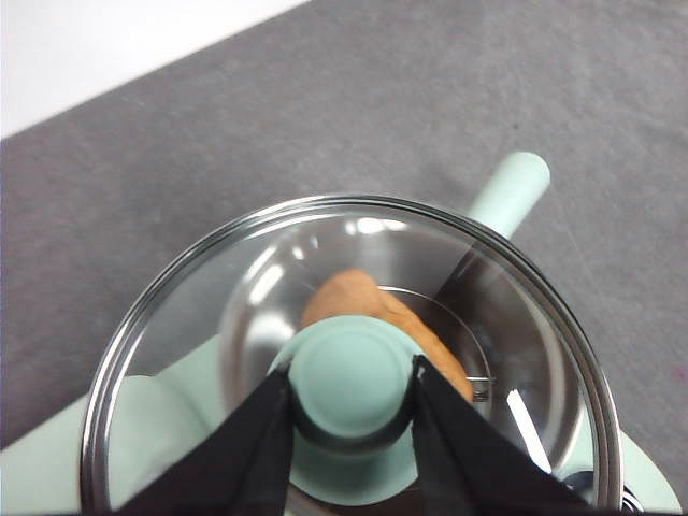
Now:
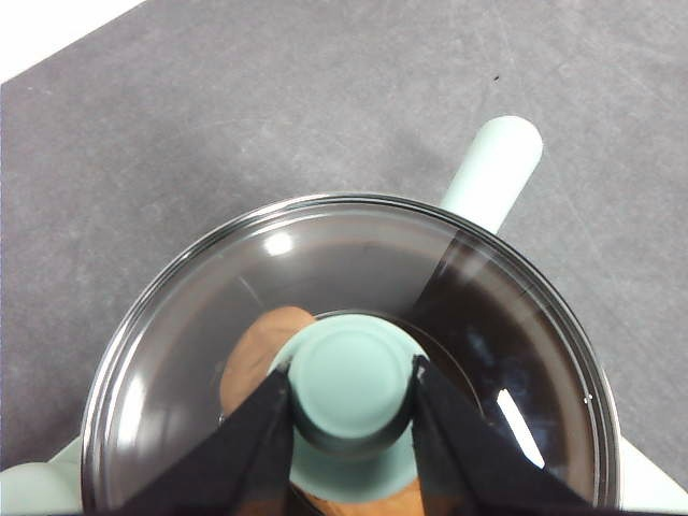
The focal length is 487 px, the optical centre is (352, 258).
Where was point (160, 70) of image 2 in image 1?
[236, 95]
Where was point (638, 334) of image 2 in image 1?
[618, 342]
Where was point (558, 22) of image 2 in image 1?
[570, 86]
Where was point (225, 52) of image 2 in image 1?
[290, 85]
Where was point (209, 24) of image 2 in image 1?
[278, 62]
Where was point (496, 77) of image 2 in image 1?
[514, 126]
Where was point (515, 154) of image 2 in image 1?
[527, 178]
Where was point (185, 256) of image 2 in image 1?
moved
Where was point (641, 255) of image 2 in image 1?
[626, 279]
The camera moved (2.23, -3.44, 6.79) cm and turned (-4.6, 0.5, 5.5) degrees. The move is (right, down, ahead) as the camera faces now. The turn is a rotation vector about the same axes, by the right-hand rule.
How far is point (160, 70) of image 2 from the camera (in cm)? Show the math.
In image 1: (236, 95)
Lens distortion: small
With the camera's turn undone = (236, 95) rotated by (4.6, -0.5, -5.5) degrees = (210, 62)
Parallax in x = 210 - 160 = 50 px
Pixels from centre = 210 - 352 = -142 px
Depth = (focal length * move right - pixels from centre * move ahead) / parallax = (487 * 2.23 - (-142) * 6.79) / 50 = (1086.01 - (-964.18)) / 50 = 2050.19 / 50 = 41.0 cm
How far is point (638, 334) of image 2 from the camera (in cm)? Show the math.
In image 1: (618, 342)
Lens distortion: small
With the camera's turn undone = (618, 342) rotated by (4.6, -0.5, -5.5) degrees = (615, 277)
Parallax in y = 277 - 334 = -57 px
Pixels from centre = 277 - 258 = 19 px
Depth = (focal length * move down - pixels from centre * move ahead) / parallax = (487 * (-3.44) - 19 * 6.79) / (-57) = (-1675.28 - 129.01) / (-57) = -1804.29 / (-57) = 31.7 cm
